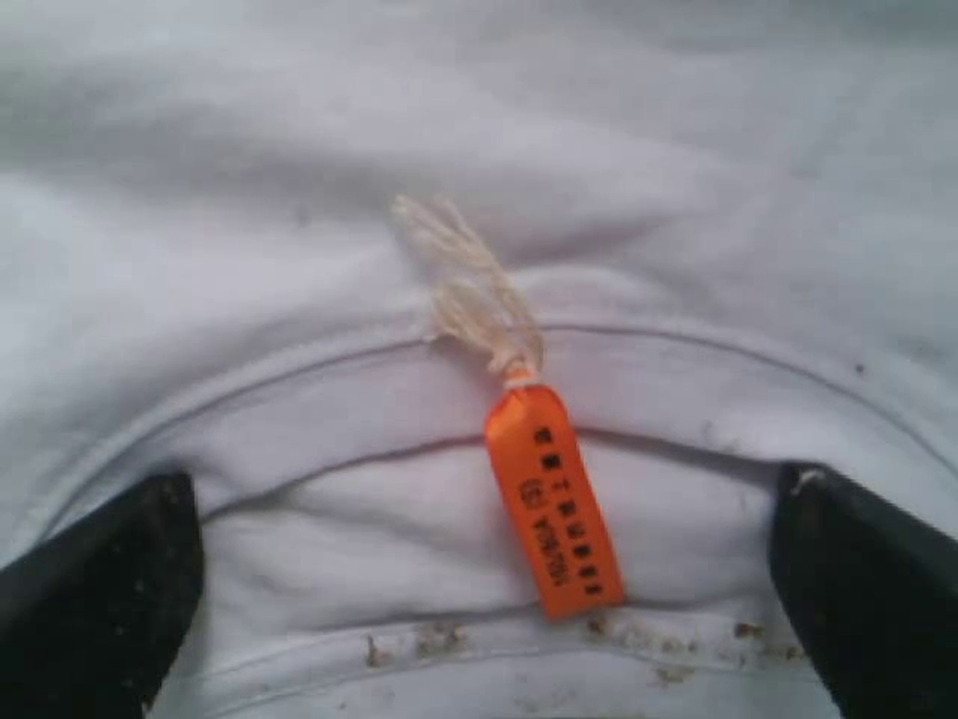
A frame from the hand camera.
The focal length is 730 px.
Along the gripper's own axes, the small orange tag at x=556, y=501 is offset from the fingertips by 1.1 cm right, 0.7 cm up and 0.5 cm back.
The planar move that aligns the end effector with the ribbed collar at x=300, y=405 is 3.0 cm left and 1.8 cm up.
The forward offset of the ribbed collar at x=300, y=405 from the gripper's fingertips along the gripper's axis is 0.6 cm.
